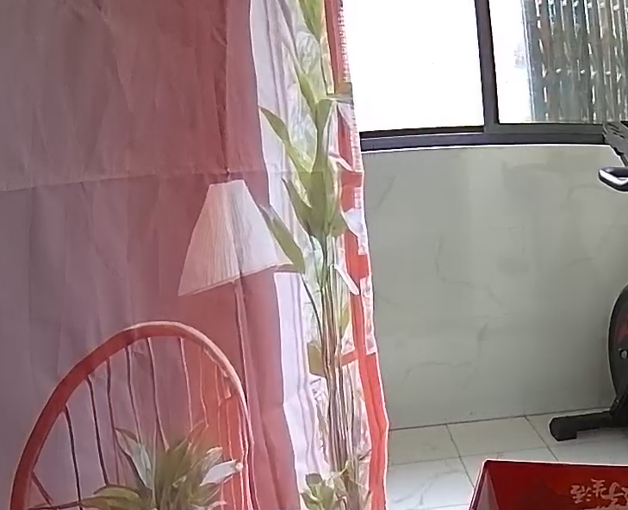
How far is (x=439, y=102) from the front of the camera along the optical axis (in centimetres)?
224.3

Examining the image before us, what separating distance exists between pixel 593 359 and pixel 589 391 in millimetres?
124

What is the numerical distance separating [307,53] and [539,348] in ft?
5.26

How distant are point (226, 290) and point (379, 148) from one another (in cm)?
152.0

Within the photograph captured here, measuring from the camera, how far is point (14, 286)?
464mm

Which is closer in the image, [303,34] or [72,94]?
[72,94]

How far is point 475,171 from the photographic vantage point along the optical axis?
2.17 m

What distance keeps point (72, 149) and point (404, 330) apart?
1826mm

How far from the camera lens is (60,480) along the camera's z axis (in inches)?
19.24

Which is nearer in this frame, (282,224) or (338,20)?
(282,224)

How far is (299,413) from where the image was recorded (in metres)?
0.95

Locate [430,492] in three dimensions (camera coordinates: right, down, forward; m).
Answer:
(0.337, 0.688, 1.767)

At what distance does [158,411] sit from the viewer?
2.054 feet

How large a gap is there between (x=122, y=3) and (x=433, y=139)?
5.641 ft

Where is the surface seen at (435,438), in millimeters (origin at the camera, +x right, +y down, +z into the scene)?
(419, 629, 2138)

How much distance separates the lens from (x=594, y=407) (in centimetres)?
219.5

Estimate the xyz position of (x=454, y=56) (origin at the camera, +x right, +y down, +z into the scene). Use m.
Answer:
(0.481, -0.733, 2.220)

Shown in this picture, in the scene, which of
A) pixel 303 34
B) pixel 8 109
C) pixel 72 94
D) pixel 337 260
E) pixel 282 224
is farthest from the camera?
pixel 337 260

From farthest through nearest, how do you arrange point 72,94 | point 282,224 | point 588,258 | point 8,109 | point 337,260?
point 588,258
point 337,260
point 282,224
point 72,94
point 8,109

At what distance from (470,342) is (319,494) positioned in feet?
4.48

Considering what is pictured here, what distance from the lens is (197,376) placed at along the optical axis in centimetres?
69.7

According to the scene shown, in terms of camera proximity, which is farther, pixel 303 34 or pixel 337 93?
pixel 337 93

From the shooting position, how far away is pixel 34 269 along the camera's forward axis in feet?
1.59
